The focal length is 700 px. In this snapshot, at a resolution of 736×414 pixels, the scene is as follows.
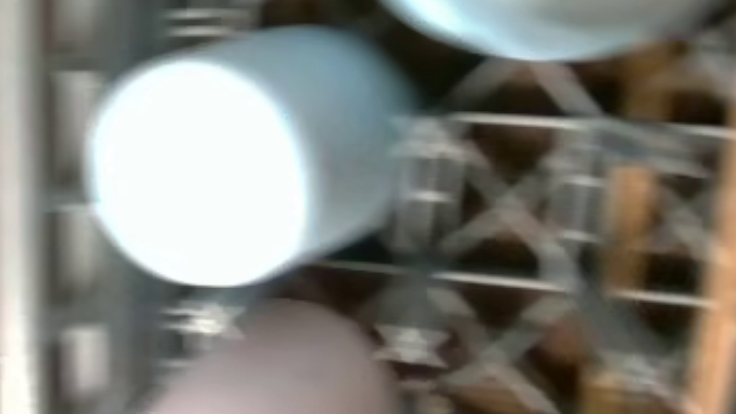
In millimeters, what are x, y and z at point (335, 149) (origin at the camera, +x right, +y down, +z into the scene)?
(-8, -14, 173)

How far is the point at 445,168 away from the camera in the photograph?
24.8 centimetres

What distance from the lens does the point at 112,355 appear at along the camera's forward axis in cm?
22.5

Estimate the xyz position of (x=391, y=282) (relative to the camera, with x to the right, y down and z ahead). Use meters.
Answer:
(0.008, 0.028, 0.258)

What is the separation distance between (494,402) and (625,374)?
0.05 meters

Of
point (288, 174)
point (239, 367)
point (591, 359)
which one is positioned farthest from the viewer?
point (591, 359)

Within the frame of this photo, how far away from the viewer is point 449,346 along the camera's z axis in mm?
265

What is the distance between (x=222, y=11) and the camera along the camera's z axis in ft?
0.81

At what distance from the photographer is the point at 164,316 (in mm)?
261

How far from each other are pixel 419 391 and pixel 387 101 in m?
0.12

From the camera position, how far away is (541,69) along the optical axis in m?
0.24

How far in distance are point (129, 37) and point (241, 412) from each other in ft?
0.40

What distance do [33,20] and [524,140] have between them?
16.0 cm

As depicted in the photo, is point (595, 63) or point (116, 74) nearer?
point (116, 74)

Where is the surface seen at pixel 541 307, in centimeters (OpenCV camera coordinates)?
(6.0, 3.6, 25.3)

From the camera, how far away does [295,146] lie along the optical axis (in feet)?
0.52

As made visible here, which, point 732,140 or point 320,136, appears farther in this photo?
point 732,140

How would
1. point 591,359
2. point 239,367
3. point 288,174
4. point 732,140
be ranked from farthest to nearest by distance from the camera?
1. point 591,359
2. point 732,140
3. point 239,367
4. point 288,174

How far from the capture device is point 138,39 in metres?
0.22

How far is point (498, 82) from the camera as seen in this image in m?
0.24

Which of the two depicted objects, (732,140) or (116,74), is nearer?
(116,74)

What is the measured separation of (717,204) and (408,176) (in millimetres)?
97

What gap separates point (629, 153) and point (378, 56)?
0.09 m
